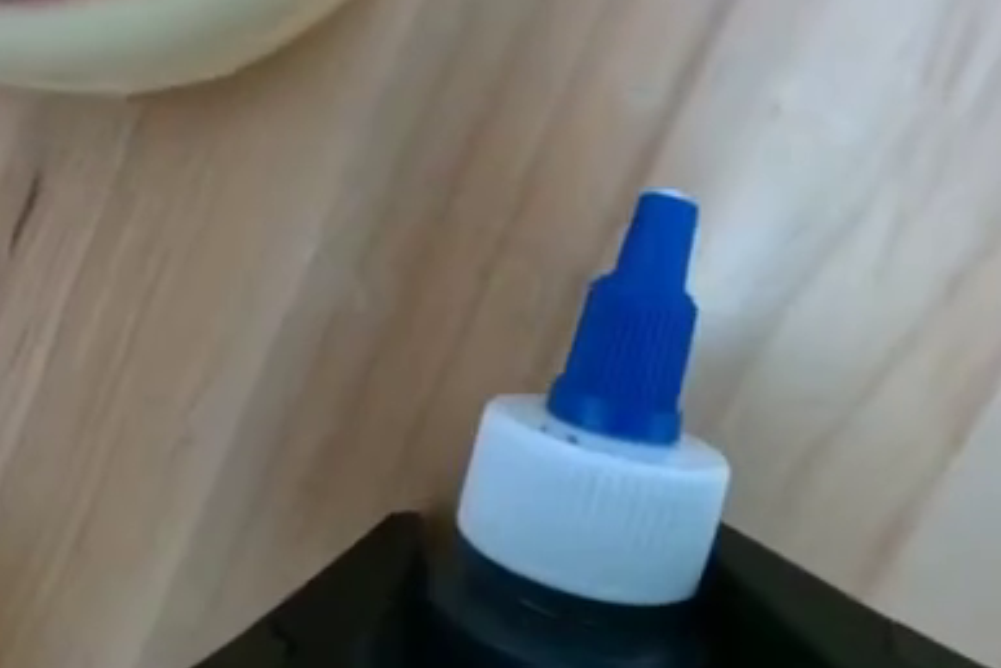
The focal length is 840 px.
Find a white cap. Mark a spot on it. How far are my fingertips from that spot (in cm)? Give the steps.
Where the fingertips would meet: at (556, 551), depth: about 10.9 cm
White cap: at (591, 508), depth: about 8.3 cm
Forward = object depth - fingertip depth = 8.3 - 10.9 = -2.6 cm
Right of the fingertips: about 0.1 cm
Down from the fingertips: about -0.9 cm
Total distance = sqrt(forward^2 + right^2 + down^2) = sqrt((-2.6)^2 + 0.1^2 + (-0.9)^2) = 2.8 cm
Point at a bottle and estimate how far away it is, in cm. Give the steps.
Location: (562, 645)
Edge pixels: (458, 519), (706, 554)
Size in the image = sqrt((706 - 458)^2 + (554 - 519)^2) = 250 px
True size: about 2.6 cm
Depth = focal length * true size / size in the image = 840 * 2.6 / 250 = 8.7 cm
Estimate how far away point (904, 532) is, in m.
0.115
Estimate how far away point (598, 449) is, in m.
0.084
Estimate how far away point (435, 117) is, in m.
0.103
